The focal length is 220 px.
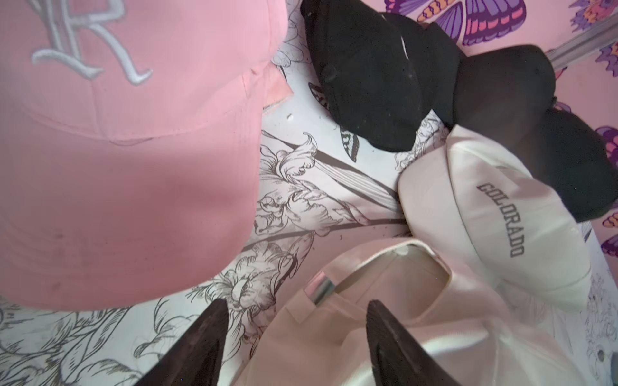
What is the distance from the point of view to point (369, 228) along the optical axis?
22.9 centimetres

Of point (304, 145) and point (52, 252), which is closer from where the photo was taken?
point (52, 252)

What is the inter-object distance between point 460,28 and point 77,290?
0.597 metres

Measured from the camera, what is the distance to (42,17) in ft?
0.262

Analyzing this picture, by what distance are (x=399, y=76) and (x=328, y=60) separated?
2.74 inches

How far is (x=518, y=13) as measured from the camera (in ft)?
1.274

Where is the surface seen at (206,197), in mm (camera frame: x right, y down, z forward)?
(-59, 5, 139)

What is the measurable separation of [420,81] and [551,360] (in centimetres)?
27.8

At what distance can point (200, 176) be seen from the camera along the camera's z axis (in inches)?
5.37

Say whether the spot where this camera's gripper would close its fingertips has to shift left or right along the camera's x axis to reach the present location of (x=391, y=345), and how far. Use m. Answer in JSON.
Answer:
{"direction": "right", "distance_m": 0.033}

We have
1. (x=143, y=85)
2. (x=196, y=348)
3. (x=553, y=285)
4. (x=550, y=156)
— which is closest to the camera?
(x=196, y=348)

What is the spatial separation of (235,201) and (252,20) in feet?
0.334

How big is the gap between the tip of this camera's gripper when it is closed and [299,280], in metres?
0.095

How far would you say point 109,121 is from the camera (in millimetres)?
99

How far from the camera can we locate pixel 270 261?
182 millimetres

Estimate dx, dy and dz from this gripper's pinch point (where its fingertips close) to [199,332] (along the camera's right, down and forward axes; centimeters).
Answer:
(-3.3, -0.6, -2.4)

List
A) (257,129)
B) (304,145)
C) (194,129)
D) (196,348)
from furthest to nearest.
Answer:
(304,145) > (257,129) > (194,129) > (196,348)

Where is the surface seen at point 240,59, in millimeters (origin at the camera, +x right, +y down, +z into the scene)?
(-32, -68, 121)

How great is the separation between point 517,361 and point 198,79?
0.224 m

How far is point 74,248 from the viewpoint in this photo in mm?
105

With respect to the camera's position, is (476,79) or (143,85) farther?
(476,79)

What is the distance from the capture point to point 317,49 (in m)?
0.210

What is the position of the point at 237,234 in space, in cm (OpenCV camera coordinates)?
(-4.2, 3.0, 15.0)

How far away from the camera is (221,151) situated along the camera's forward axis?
0.482 feet

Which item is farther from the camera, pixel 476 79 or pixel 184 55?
pixel 476 79

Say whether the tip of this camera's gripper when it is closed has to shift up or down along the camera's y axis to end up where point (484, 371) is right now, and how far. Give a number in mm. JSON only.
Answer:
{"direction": "down", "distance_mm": 45}

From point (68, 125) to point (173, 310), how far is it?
119 millimetres
